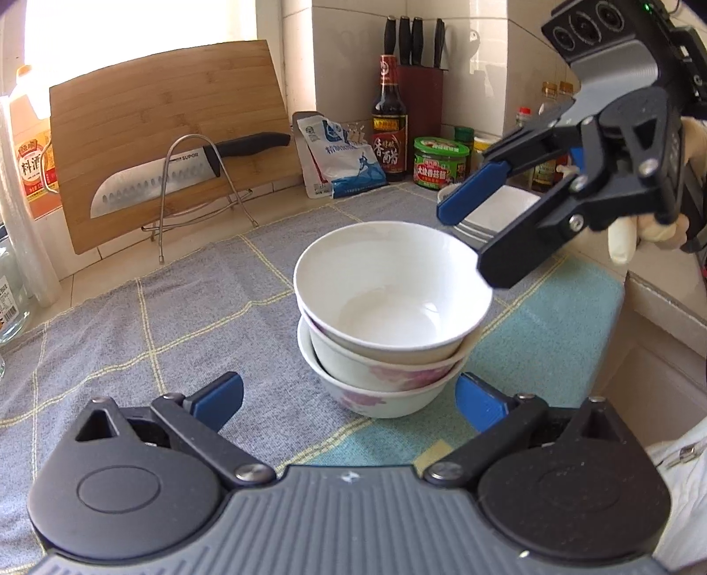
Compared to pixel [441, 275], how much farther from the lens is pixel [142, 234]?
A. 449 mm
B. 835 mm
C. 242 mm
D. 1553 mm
C

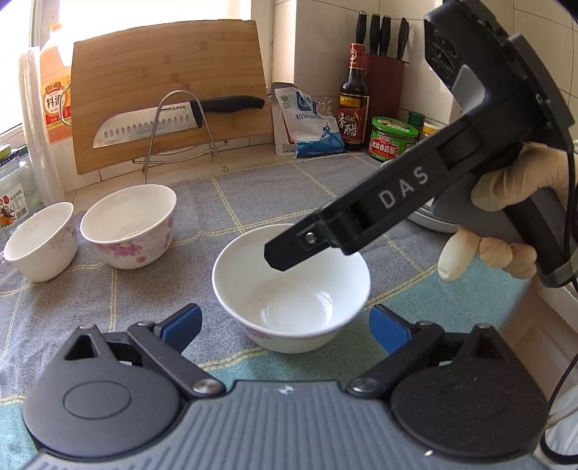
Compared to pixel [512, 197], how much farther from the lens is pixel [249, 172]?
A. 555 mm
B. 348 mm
B

